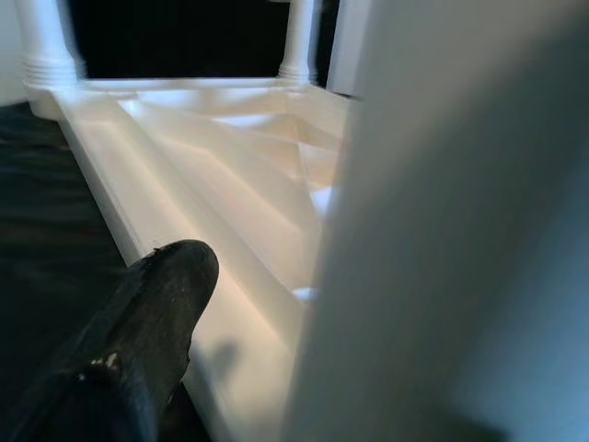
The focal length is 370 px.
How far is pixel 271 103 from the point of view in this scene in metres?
0.455

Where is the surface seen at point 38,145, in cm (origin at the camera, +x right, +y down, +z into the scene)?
(-22.9, -6.3, 33.0)

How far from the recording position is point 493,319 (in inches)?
2.46

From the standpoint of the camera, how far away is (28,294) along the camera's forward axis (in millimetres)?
187

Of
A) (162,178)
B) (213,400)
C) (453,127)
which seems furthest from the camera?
(162,178)

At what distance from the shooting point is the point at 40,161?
12.06 inches

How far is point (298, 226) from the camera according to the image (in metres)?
0.224

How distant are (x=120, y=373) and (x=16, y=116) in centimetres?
43.5

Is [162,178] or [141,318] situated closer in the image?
[141,318]

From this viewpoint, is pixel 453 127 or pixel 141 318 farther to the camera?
pixel 453 127

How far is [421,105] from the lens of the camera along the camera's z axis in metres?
0.076

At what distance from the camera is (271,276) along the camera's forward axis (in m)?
0.175

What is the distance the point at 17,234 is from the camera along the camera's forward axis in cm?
22.4

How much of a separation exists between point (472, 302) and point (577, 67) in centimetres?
5.2

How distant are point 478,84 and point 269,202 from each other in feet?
0.567

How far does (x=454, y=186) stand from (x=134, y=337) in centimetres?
6.2

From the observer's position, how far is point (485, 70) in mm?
89

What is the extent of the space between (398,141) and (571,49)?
0.038 metres

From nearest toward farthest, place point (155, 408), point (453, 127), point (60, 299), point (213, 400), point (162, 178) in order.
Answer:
point (155, 408) < point (453, 127) < point (213, 400) < point (60, 299) < point (162, 178)

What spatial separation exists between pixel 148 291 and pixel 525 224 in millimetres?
66

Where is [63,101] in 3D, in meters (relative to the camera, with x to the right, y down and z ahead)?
(-0.217, -0.108, 0.348)

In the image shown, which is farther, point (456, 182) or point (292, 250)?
point (292, 250)

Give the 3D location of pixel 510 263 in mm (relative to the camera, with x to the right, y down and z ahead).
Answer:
(35, 8, 60)
